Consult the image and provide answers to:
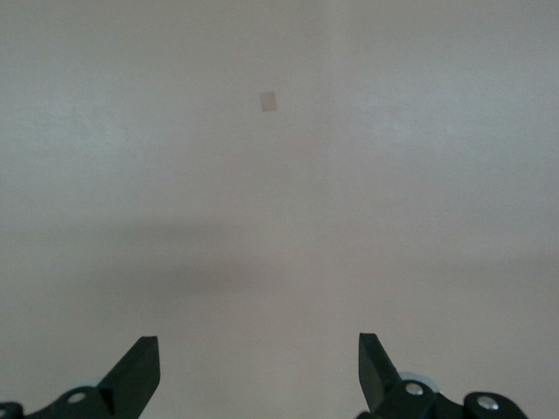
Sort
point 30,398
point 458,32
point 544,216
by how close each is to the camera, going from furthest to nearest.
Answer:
point 30,398 → point 544,216 → point 458,32

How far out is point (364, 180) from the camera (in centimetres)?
54.1

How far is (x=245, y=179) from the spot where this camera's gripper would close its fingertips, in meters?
0.403

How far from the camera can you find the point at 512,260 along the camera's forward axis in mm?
551

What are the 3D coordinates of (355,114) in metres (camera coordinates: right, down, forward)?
(0.114, -0.154, 0.528)

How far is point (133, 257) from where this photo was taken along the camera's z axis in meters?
0.569

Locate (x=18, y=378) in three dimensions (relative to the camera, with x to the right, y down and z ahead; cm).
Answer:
(-47.2, 29.6, 60.3)

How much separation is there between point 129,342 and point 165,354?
66mm

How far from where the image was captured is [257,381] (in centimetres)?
59.2

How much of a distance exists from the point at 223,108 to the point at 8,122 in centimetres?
35.1

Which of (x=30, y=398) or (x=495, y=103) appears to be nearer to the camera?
(x=495, y=103)

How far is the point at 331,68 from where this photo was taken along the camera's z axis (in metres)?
0.519

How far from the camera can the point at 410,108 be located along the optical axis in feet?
1.719

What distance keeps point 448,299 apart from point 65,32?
0.749 meters

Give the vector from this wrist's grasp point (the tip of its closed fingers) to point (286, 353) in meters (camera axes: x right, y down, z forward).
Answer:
(0.018, 0.181, 0.420)

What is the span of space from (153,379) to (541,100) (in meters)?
0.636

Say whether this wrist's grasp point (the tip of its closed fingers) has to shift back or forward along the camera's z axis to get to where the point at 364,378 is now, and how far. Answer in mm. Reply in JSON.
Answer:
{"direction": "back", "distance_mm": 28}

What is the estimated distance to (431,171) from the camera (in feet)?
1.758

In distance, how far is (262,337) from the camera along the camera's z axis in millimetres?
582

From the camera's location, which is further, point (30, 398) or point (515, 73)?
point (30, 398)

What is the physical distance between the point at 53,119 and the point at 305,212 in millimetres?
434

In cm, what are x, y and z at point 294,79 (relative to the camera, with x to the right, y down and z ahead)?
(2.0, -20.7, 52.4)

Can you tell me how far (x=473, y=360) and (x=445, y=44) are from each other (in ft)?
1.703

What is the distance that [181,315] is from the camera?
58.1cm

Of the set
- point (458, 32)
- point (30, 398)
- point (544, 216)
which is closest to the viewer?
point (458, 32)

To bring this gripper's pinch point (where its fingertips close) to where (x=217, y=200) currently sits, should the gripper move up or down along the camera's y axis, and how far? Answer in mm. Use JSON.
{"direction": "up", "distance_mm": 83}

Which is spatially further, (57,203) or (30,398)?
(30,398)
